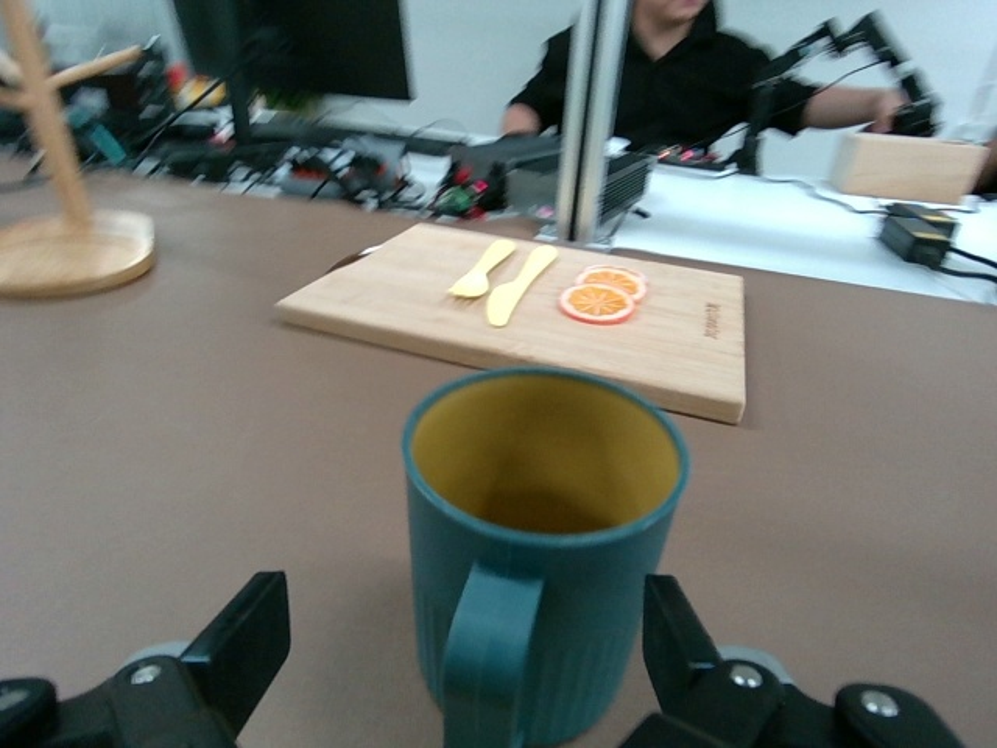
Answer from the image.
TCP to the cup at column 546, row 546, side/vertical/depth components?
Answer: right: 2.0 centimetres; up: 2.5 centimetres; back: 1.9 centimetres
